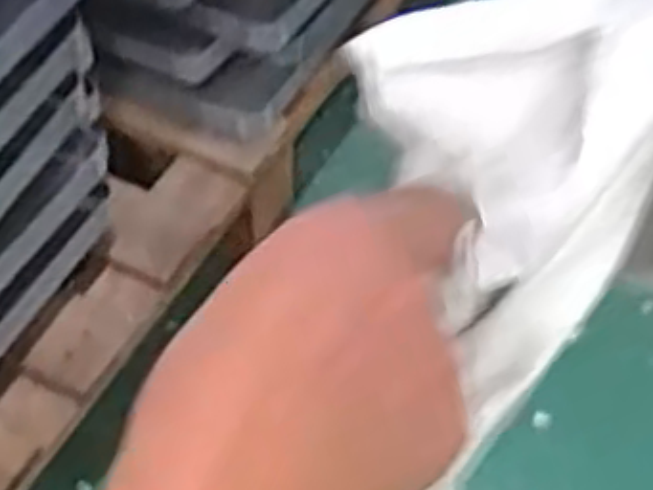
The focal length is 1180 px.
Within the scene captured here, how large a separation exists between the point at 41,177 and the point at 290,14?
0.30 m

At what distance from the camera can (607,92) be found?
30.2 cm

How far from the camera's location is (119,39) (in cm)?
108.2

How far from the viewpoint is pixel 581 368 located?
42.41 inches

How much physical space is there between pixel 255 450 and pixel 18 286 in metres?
0.67

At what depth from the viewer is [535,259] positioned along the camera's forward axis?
32.8cm

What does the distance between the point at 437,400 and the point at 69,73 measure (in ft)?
2.15

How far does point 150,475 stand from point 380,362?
66 millimetres

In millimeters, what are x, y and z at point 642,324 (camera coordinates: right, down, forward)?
(299, 75, 1106)

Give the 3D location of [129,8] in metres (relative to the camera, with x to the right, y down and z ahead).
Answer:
(-0.176, -0.211, 1.055)

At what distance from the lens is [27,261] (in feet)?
3.00

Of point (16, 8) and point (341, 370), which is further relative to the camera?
point (16, 8)

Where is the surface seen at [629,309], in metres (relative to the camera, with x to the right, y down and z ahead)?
(0.287, 0.061, 1.110)

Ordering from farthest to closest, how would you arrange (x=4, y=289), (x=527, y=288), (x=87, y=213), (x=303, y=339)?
(x=87, y=213)
(x=4, y=289)
(x=527, y=288)
(x=303, y=339)

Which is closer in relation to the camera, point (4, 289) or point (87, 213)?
point (4, 289)

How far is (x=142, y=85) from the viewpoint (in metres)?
1.12

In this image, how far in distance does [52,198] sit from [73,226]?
51 millimetres

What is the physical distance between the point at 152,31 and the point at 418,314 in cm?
81.4

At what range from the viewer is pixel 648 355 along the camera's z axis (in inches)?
42.99

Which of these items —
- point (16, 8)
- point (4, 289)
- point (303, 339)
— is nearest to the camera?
point (303, 339)

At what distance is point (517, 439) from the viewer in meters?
1.06

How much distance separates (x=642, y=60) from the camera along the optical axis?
0.967ft

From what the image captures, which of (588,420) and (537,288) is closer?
(537,288)
